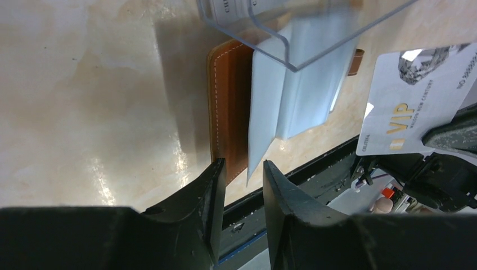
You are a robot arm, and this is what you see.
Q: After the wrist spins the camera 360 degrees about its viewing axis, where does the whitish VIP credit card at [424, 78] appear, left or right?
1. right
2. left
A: 1. right
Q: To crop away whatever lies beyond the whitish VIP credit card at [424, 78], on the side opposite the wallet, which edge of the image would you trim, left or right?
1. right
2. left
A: 1. right
